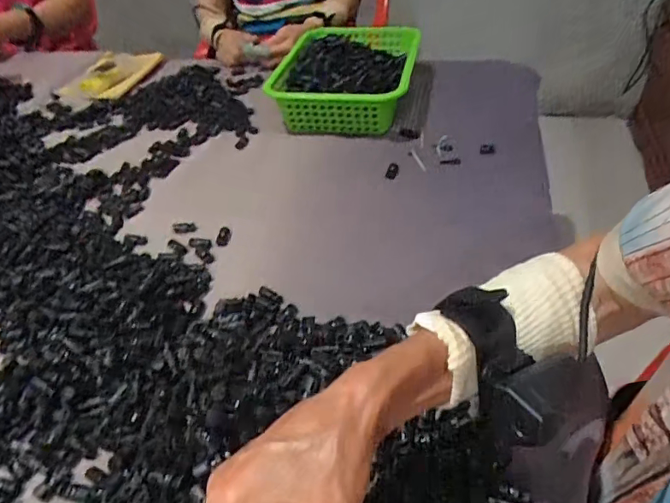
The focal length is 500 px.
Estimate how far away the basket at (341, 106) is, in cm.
84.5
